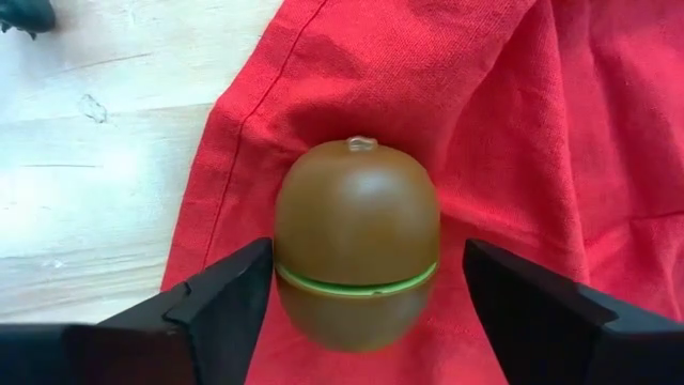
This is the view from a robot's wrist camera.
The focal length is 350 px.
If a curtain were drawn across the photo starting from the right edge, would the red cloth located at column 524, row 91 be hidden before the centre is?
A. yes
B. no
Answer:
A.
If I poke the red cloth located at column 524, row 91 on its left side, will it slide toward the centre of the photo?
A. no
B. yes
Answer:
A.
